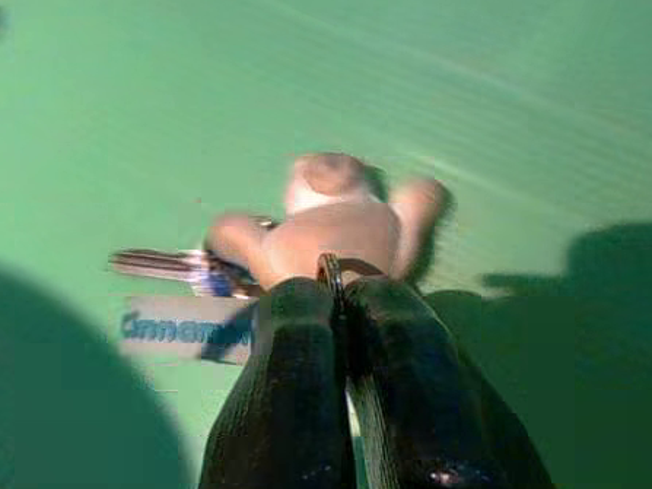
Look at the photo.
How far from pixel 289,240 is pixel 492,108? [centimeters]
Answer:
6.0
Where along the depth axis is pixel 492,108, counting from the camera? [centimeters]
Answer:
14.9
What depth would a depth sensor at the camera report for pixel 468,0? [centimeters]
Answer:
15.6
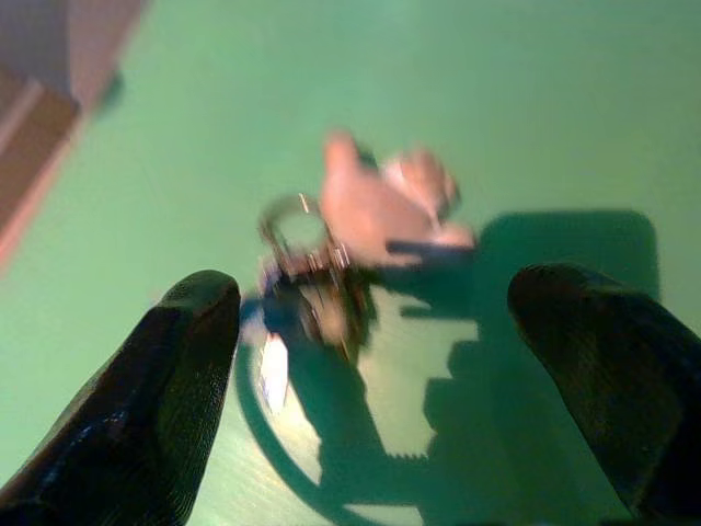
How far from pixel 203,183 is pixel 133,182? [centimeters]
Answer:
2.6
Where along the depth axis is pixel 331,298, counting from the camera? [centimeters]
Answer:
12.5
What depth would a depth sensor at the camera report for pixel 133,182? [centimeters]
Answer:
15.2
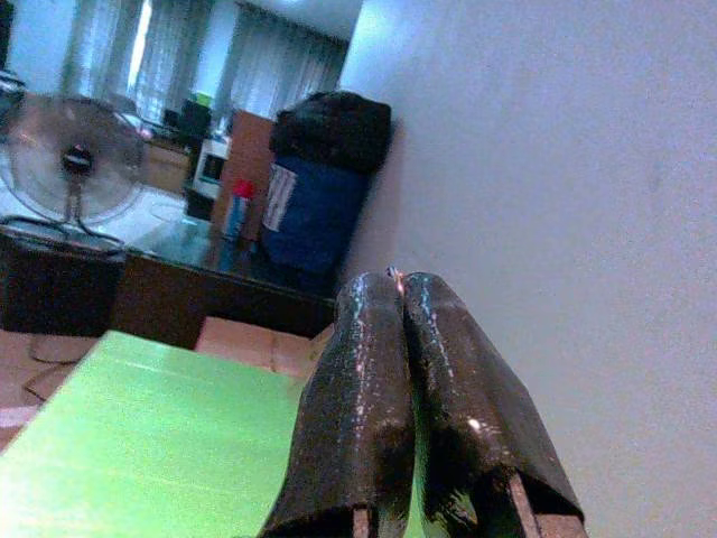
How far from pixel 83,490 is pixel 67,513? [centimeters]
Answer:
2.6
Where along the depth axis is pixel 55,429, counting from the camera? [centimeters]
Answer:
45.5
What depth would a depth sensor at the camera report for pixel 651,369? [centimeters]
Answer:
35.8
